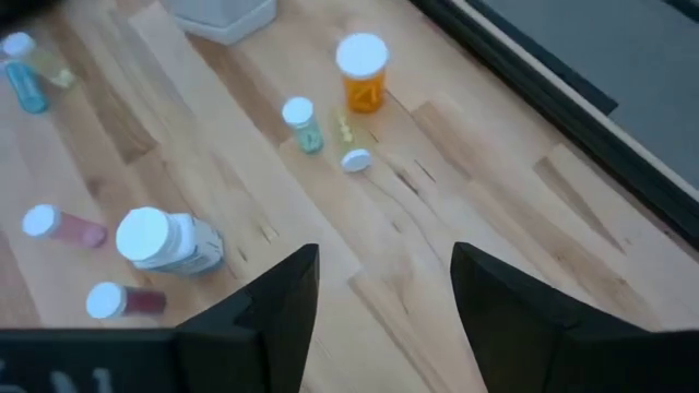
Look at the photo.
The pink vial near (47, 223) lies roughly 31.0 cm from the fingertips.
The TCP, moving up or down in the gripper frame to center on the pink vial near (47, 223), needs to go 6.2 cm down.
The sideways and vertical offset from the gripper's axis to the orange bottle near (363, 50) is 0.3 cm to the left and 6.8 cm up.
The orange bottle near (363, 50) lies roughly 24.6 cm from the fingertips.
